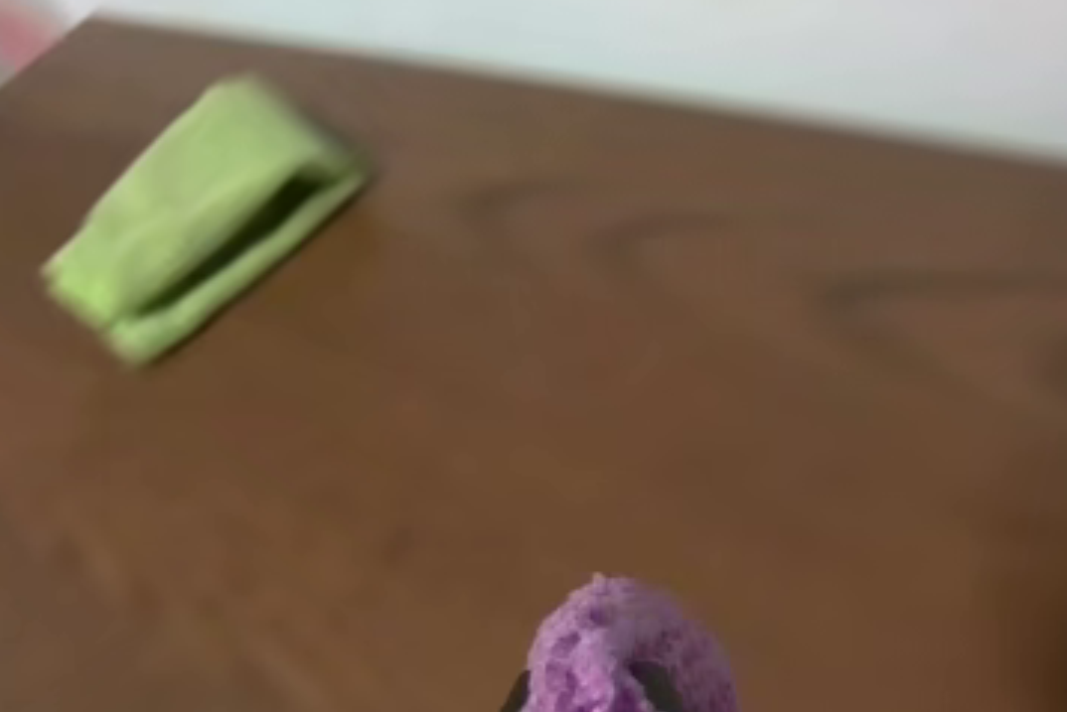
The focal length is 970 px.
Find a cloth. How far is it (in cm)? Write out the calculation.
Position in the image: (239, 183)
Edge pixels: (97, 325), (303, 119)
Apparent span = sqrt((303 - 97)^2 + (325 - 119)^2) = 291 px
Real span: about 15.6 cm
Depth = focal length * real span / apparent span = 970 * 15.6 / 291 = 52.0 cm
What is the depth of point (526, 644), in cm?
34.1
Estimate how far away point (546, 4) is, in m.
0.532
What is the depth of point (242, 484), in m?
0.430
